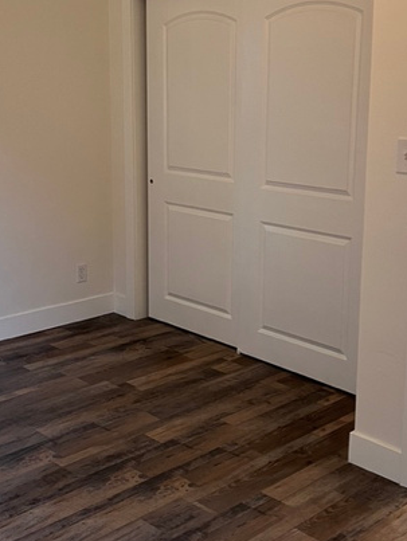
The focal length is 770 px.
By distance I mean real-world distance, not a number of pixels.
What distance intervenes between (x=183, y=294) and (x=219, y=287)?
33cm

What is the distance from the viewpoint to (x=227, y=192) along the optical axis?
4.11m

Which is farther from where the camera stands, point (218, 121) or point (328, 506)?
point (218, 121)

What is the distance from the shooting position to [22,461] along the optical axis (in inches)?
121

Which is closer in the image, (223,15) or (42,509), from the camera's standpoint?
(42,509)

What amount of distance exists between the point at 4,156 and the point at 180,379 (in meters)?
1.55

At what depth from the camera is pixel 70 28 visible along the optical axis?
4.35 m

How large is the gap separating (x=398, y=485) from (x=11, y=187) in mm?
2587

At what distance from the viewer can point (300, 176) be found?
366 cm

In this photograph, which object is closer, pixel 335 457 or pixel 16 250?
pixel 335 457

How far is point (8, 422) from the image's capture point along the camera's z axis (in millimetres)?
3395

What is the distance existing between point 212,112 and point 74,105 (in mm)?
870

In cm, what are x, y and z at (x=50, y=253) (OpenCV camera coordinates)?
(-89, -10, 450)

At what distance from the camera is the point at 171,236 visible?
4.55 meters

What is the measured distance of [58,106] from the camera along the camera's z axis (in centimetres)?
437

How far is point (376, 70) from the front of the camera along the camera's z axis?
2.68m

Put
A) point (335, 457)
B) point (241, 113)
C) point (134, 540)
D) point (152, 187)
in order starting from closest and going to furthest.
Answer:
point (134, 540)
point (335, 457)
point (241, 113)
point (152, 187)

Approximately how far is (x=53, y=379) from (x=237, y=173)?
140 cm

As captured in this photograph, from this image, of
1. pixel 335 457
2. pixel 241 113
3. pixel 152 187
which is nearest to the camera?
pixel 335 457

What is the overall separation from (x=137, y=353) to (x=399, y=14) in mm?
2334

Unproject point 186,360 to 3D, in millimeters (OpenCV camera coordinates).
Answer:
(-92, 477, 4106)

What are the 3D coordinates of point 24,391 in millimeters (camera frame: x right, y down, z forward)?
(-852, 575, 3712)

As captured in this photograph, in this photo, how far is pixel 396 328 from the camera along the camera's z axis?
9.10 feet
